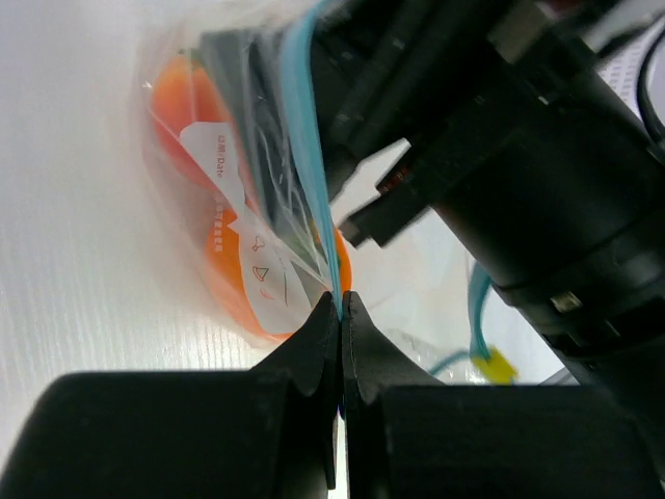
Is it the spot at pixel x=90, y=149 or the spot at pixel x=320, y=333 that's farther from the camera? spot at pixel x=90, y=149
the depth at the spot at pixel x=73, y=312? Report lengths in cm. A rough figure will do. 20
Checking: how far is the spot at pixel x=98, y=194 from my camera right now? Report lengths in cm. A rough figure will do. 20
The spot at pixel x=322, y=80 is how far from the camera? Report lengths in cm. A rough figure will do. 10
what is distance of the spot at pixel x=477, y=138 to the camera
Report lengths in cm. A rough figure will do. 9
